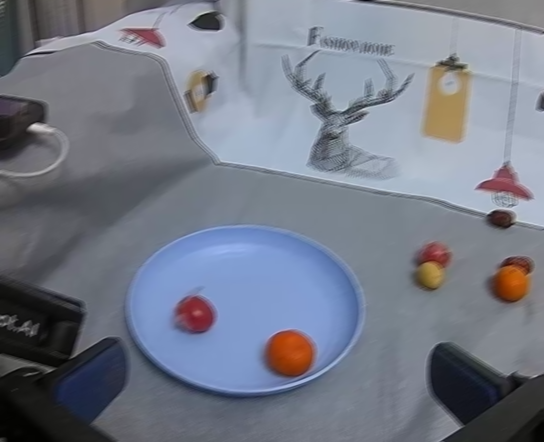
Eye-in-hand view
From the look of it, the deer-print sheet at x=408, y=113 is 632 millimeters from the camera.
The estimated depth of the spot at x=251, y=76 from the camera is 691 millimeters.
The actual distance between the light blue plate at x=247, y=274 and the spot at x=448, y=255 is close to 210 millimeters.
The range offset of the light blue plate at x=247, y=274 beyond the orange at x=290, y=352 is 99 millimeters.
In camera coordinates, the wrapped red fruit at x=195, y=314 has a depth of 366 millimeters.
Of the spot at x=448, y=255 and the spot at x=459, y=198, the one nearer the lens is the spot at x=448, y=255.
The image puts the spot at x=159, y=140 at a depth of 526 millimeters.
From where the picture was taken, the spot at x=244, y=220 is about 519 millimeters away.
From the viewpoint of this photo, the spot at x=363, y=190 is 582 millimeters away.
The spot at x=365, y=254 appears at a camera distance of 479 millimeters.
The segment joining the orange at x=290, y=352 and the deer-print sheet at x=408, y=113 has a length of 430 millimeters.
